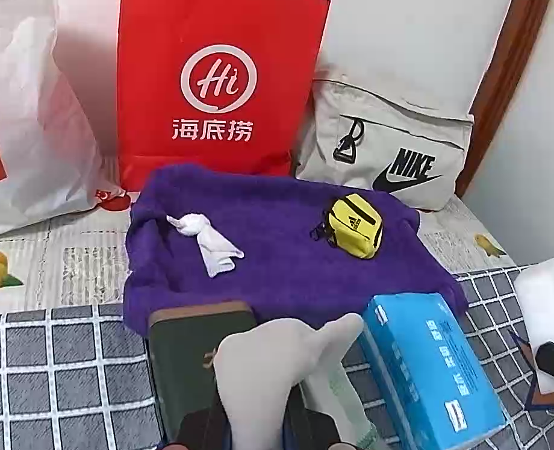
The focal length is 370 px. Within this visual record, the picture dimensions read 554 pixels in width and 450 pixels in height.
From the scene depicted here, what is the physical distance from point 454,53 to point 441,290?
1.742ft

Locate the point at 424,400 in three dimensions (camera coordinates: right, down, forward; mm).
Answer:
(119, 133, 251)

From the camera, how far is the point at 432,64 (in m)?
0.65

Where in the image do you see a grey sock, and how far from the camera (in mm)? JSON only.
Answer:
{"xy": [267, 382], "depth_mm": 92}

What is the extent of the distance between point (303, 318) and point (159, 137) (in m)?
0.27

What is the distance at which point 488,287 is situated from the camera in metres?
0.46

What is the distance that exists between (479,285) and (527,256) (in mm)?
344

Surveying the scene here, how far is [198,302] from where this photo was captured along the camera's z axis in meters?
0.27

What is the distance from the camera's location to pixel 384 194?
526mm

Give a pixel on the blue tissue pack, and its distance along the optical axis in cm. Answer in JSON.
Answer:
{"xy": [433, 382], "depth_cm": 26.1}

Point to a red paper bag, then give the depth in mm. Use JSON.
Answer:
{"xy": [219, 81], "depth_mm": 393}

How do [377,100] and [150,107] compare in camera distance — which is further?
[377,100]

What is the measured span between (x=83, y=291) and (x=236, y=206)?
0.21 m

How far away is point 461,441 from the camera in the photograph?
0.22m

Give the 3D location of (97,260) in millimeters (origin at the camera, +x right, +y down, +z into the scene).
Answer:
(-186, 32, 351)

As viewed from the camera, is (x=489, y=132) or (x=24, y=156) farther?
(x=489, y=132)

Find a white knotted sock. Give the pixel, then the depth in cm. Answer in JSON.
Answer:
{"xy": [207, 238], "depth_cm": 38.4}

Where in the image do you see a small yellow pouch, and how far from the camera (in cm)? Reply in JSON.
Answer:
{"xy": [356, 226], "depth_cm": 47.3}

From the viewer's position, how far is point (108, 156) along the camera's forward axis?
1.647 ft

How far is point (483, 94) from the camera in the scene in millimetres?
710

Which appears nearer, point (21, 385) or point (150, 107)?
point (21, 385)

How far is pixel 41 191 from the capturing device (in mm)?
327

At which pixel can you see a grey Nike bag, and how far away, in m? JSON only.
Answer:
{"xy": [388, 141], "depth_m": 0.511}
